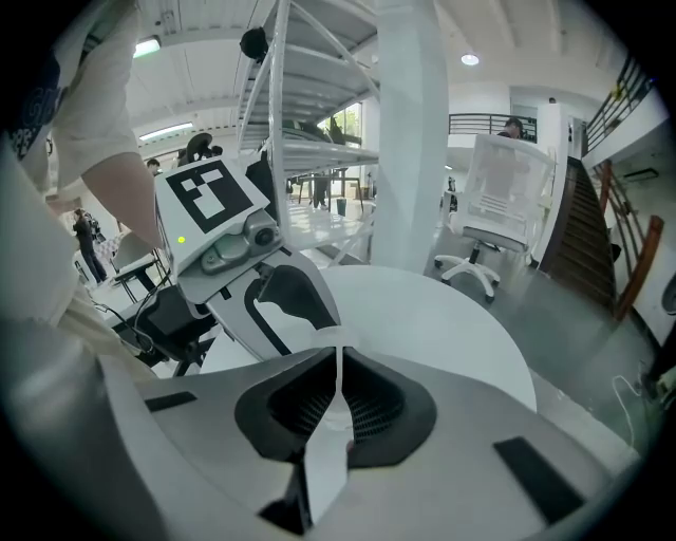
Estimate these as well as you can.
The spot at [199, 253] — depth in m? Roughly 0.097 m from the viewpoint.
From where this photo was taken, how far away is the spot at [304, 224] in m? It's 1.005 m away.
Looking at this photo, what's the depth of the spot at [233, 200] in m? Roughly 0.115 m from the viewpoint.
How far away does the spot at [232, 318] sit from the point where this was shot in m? It's about 0.109 m away.
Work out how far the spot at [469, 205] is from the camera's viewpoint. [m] Somewhere near 0.674 m.
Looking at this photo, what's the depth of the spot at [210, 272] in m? I'd say 0.107 m.
